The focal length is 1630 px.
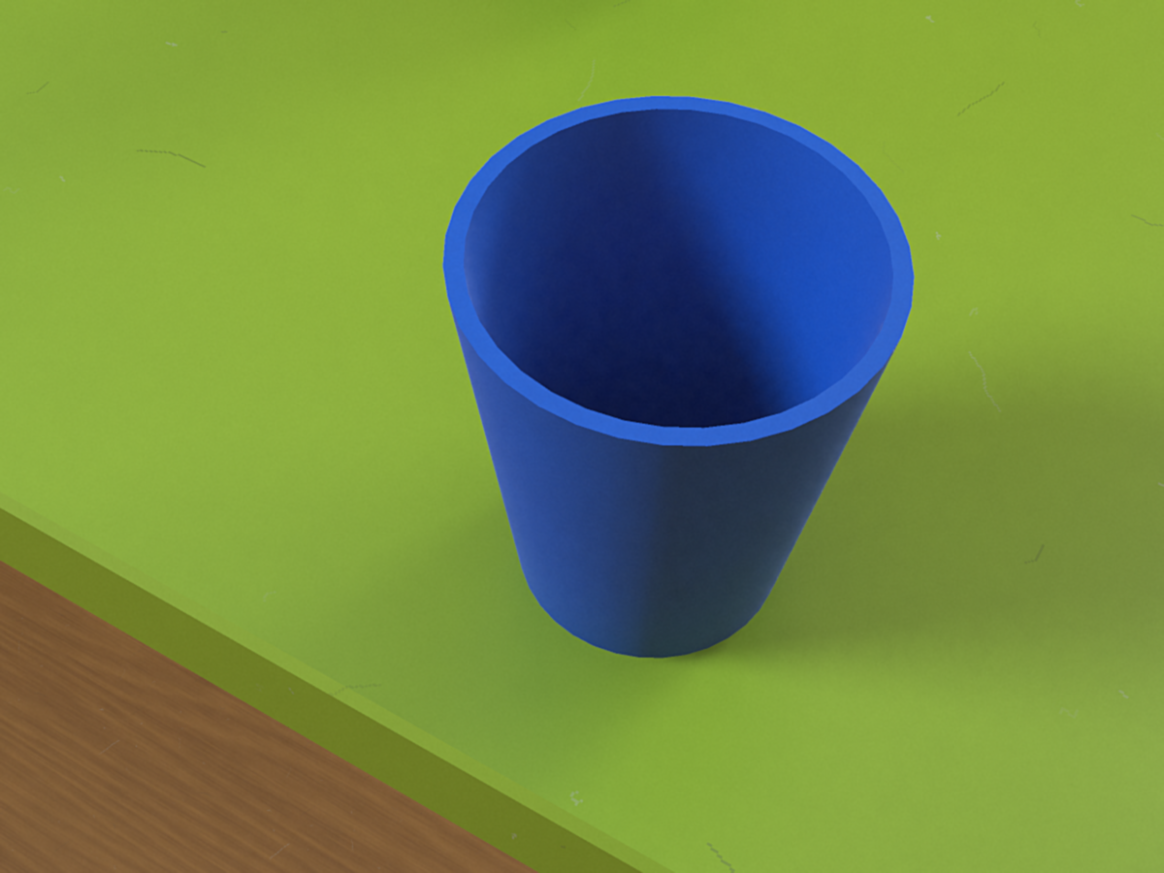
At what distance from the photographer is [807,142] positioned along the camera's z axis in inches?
10.01

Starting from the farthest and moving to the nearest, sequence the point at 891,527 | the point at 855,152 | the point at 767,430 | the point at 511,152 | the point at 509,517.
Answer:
the point at 855,152 > the point at 891,527 > the point at 509,517 > the point at 511,152 > the point at 767,430

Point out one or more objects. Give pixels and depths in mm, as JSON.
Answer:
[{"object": "cup", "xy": [669, 327], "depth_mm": 291}]

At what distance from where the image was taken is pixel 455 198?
0.353 m

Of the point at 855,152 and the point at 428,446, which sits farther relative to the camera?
the point at 855,152

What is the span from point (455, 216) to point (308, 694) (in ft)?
0.315

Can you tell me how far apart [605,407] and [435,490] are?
0.036m

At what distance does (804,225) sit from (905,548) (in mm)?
72

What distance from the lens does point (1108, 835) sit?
10.63 inches

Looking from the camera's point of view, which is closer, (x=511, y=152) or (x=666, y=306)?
(x=511, y=152)

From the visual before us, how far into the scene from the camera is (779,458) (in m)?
0.228

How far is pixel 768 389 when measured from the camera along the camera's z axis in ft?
0.945

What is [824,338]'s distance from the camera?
0.877ft

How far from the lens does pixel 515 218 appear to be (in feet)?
0.846

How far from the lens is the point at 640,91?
375mm

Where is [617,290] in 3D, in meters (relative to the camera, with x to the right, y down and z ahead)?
(0.006, -0.025, 0.284)

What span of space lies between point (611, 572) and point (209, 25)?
0.196m

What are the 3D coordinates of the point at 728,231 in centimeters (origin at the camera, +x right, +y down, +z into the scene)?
(2.5, -3.4, 27.3)
